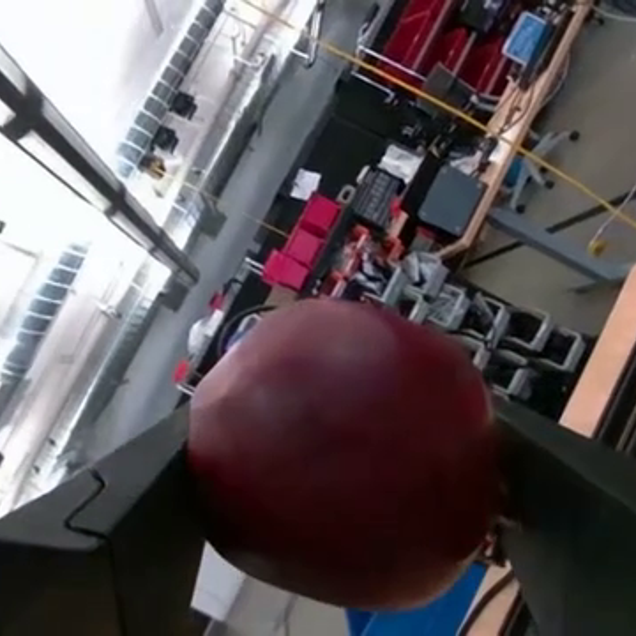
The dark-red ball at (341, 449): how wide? 4.5 cm
